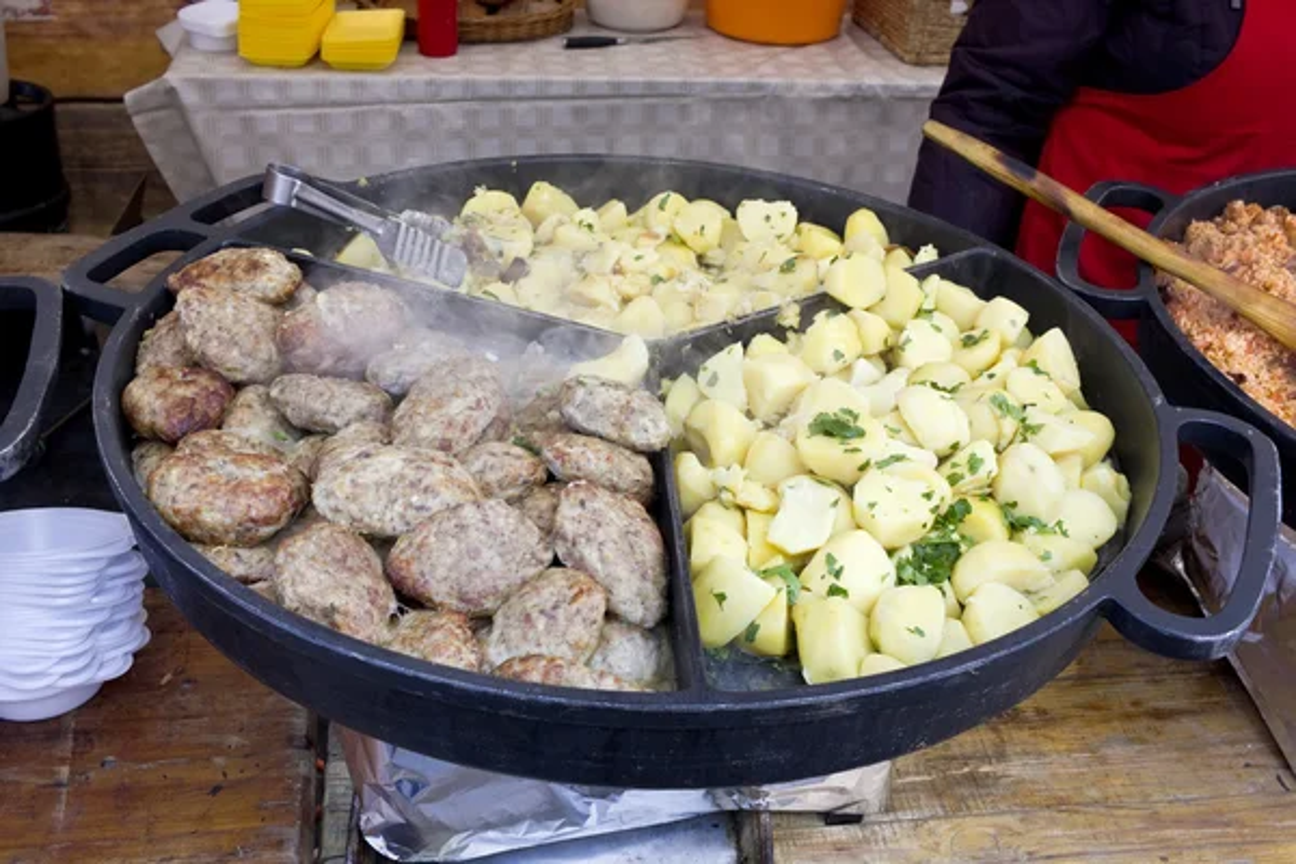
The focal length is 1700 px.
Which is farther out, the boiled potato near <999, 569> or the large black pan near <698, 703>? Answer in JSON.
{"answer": "boiled potato"}
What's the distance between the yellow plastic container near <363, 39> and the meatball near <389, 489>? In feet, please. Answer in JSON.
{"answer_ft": 4.0}
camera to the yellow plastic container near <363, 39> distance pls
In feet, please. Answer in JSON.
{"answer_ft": 7.2}
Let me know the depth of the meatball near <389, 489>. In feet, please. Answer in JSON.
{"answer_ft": 3.7}
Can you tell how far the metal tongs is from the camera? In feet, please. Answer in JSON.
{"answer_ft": 4.4}
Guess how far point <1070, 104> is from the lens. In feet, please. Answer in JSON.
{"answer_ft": 5.6}
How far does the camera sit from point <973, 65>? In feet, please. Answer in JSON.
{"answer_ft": 5.5}
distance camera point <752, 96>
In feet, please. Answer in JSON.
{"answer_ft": 7.7}
